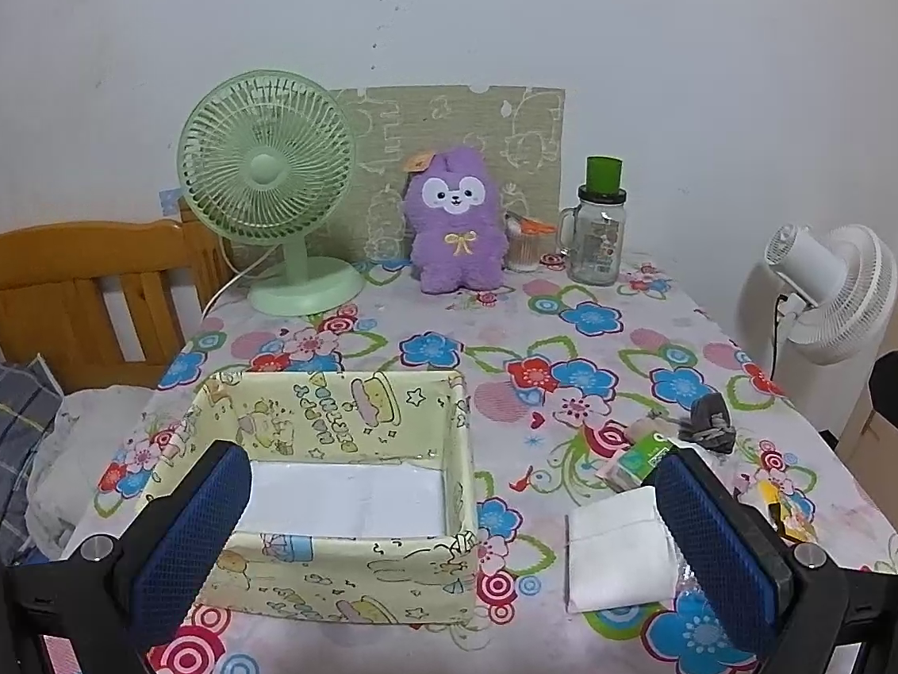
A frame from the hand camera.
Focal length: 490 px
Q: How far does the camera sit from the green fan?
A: roughly 50.6 cm
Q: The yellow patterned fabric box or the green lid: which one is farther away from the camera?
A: the green lid
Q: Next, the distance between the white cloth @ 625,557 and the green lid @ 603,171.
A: roughly 53.0 cm
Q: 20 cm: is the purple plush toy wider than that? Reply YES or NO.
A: NO
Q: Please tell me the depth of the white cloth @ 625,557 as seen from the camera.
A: roughly 27.4 cm
